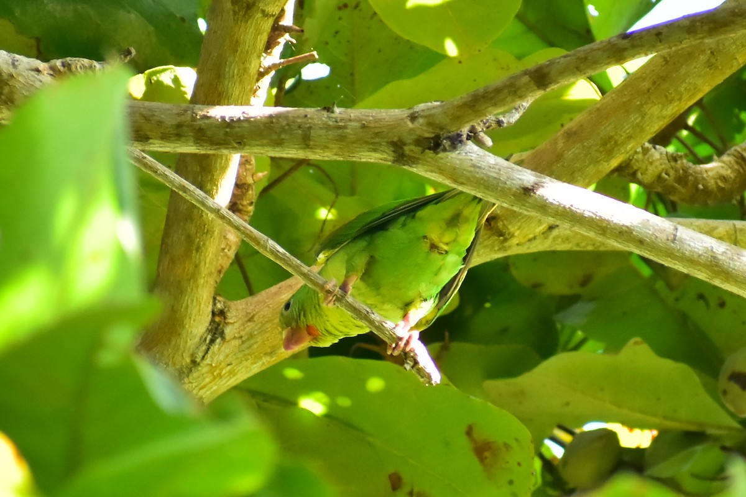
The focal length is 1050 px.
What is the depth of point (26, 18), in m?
0.669
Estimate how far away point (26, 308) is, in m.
0.319
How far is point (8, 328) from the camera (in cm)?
31.9
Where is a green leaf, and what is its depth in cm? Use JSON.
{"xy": [609, 393], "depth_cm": 73.2}
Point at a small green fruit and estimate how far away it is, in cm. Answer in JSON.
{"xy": [590, 458], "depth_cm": 75.0}
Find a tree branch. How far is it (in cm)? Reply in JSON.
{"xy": [285, 261], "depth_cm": 55.0}
